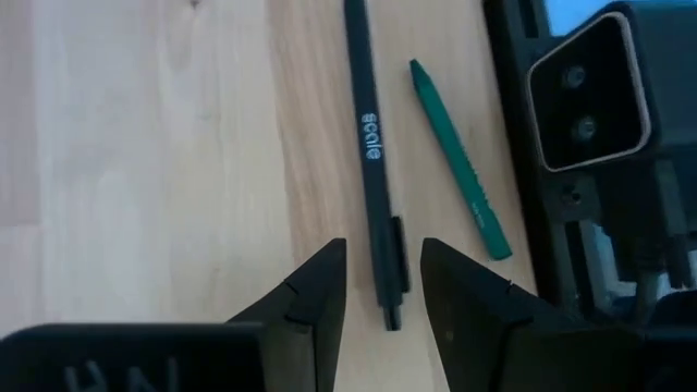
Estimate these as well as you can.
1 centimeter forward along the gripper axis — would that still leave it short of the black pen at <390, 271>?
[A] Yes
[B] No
A
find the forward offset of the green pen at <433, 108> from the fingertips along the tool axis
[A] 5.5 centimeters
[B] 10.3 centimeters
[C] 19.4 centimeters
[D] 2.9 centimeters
A
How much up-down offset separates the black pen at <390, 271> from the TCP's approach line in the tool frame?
Down by 1.7 centimeters.
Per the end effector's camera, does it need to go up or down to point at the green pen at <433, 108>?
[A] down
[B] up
B
